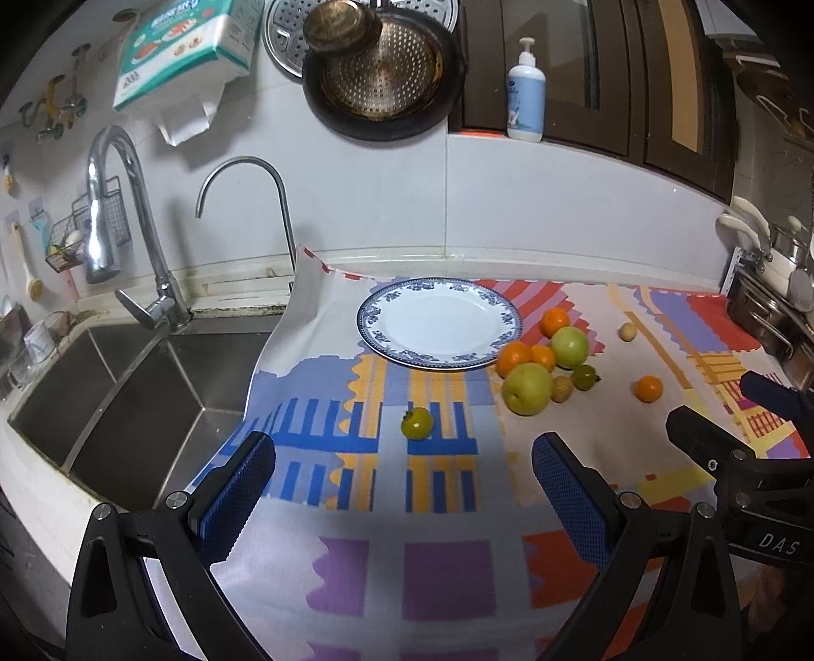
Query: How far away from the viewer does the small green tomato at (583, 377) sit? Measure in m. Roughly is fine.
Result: 0.30 m
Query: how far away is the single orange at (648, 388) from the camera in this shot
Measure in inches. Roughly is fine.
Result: 11 in
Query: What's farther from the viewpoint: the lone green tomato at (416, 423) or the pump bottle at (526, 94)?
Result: the pump bottle
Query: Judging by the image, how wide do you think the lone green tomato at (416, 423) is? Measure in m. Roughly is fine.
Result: 0.03 m
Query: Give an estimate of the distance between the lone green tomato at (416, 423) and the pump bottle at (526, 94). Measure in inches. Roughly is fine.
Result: 19 in
